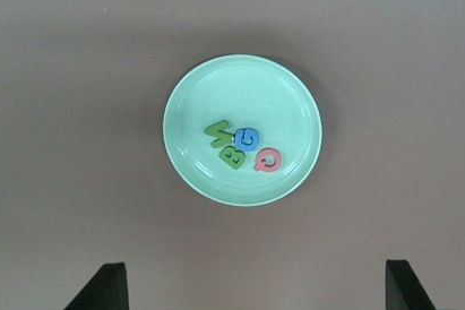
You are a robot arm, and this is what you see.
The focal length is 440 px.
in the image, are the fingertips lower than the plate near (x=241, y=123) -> Yes.
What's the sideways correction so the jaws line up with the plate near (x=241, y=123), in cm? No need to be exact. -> That's 4 cm left.
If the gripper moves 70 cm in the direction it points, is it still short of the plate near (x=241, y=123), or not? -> no
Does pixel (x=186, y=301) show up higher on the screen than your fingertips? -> No.
